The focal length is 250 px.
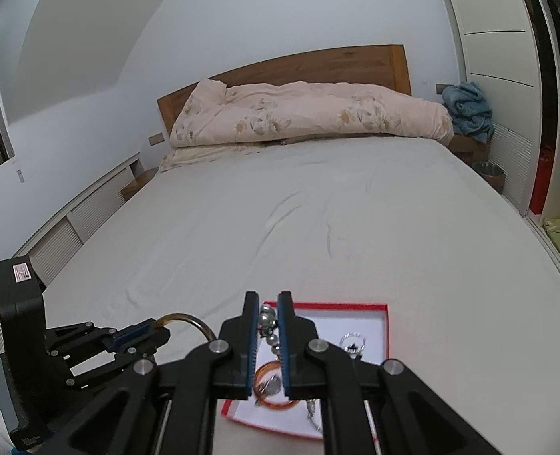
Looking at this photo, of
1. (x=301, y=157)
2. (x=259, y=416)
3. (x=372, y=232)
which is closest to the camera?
(x=259, y=416)

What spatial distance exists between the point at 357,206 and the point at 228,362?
2.051 feet

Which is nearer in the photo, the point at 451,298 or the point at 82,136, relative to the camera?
the point at 451,298

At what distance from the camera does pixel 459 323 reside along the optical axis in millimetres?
297

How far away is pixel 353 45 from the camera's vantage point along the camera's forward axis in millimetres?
1233

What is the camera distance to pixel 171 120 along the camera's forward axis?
1.699 m

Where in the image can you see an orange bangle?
[272,405]

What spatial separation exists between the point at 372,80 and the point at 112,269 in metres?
1.734

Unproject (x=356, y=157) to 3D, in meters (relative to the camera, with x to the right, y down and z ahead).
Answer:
(0.318, -0.289, 0.948)

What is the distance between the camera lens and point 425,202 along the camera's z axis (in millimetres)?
590

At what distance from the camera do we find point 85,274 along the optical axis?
26.07 inches

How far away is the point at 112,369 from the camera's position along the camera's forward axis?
12.1 cm

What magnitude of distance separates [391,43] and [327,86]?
613 mm

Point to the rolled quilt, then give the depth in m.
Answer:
[312,117], 1.139 m

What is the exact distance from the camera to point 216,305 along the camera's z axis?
0.455m

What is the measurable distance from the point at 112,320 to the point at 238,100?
4.695 ft

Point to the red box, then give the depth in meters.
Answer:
(386, 325), 0.324 meters

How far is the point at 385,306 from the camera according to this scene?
33.0 cm

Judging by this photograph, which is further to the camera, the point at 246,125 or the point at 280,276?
the point at 246,125

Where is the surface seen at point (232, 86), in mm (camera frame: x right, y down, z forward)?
(-320, -999, 1498)
